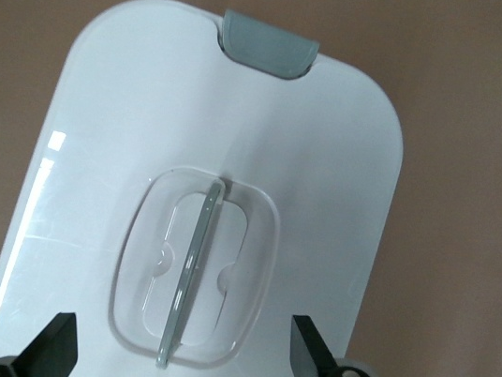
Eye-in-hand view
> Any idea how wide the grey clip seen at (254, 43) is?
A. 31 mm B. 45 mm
A. 31 mm
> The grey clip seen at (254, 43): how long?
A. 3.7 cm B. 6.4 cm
B. 6.4 cm
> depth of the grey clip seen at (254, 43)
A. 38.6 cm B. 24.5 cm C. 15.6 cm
B. 24.5 cm
